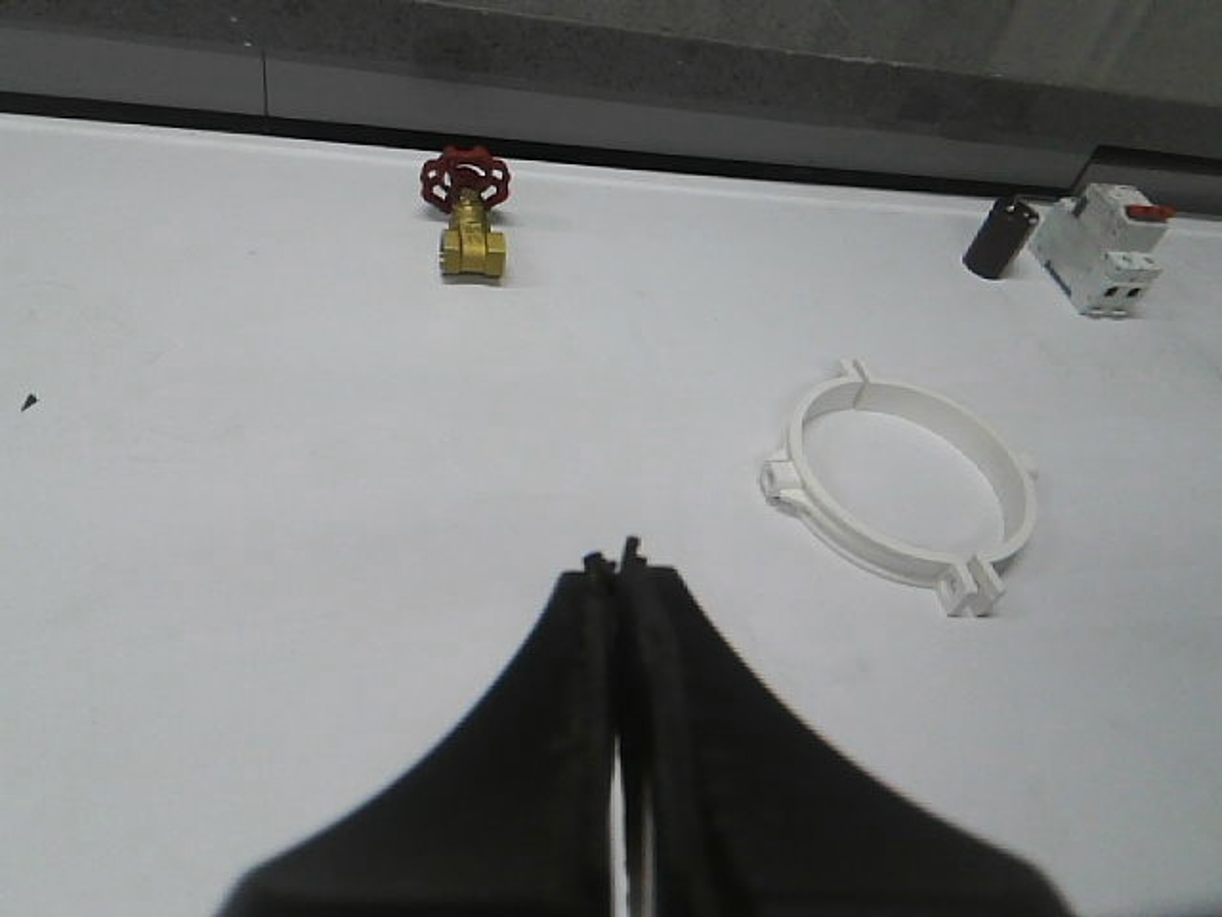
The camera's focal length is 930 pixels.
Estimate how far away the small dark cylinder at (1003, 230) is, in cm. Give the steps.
Physical size: about 5.3 cm
Endpoints: (976, 274), (1022, 202)
Apparent size = sqrt((1022 - 976)^2 + (274 - 202)^2) = 85 px
Distance = focal length * physical size / apparent size = 930 * 5.3 / 85 = 58.0 cm
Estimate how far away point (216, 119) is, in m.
0.58
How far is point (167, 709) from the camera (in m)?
0.33
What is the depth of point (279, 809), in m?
0.31
